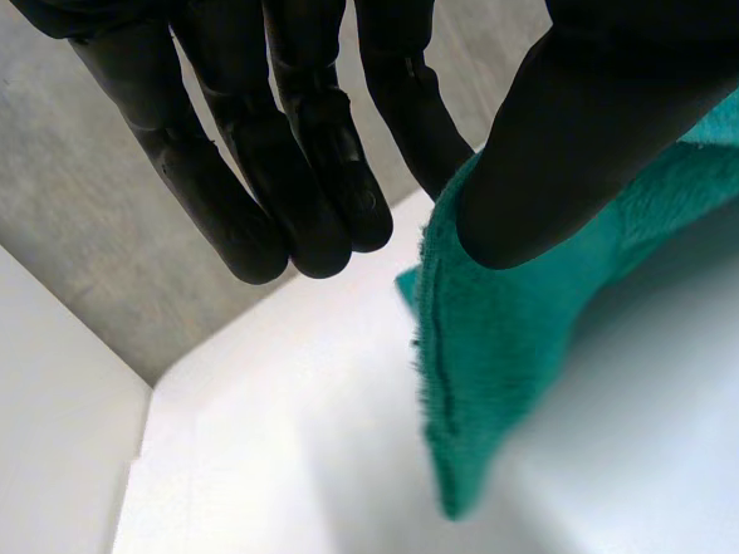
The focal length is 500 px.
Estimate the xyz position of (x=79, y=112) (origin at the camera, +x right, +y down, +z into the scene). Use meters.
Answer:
(-0.266, -0.152, 0.455)

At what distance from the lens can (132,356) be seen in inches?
21.87

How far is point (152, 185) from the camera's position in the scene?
1.611 feet

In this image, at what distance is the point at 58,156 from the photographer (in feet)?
1.521

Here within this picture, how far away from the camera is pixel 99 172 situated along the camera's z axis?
1.562ft

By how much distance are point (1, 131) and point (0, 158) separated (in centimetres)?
2.5

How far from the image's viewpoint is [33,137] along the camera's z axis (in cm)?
45.4

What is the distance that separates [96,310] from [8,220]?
11.8cm

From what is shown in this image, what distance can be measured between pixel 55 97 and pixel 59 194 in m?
0.089

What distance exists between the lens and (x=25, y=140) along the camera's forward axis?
45.4 centimetres

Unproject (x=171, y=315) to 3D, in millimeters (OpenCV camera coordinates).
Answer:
(-220, 43, 549)

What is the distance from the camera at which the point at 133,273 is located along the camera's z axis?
520 mm

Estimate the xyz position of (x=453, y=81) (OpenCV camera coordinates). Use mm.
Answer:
(92, -216, 542)

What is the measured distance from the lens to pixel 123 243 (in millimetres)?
506

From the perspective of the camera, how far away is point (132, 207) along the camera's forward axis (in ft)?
1.623
